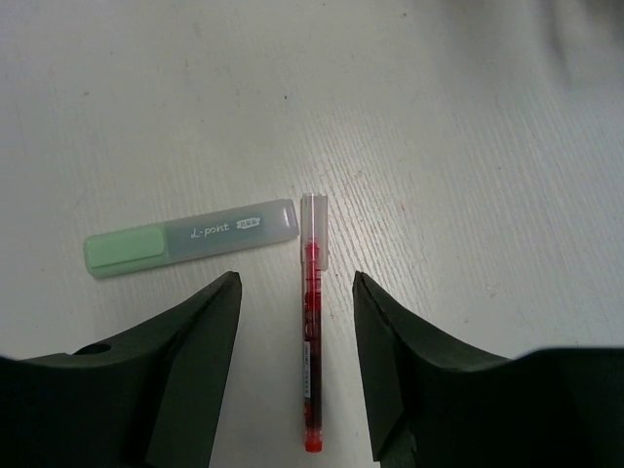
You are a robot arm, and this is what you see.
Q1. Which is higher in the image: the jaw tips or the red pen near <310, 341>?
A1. the jaw tips

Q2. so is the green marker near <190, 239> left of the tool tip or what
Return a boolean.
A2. true

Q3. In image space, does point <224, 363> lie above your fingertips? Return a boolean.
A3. false

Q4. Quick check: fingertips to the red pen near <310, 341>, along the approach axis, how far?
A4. about 0.4 inches

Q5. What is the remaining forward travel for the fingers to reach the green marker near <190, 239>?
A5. about 2.0 inches

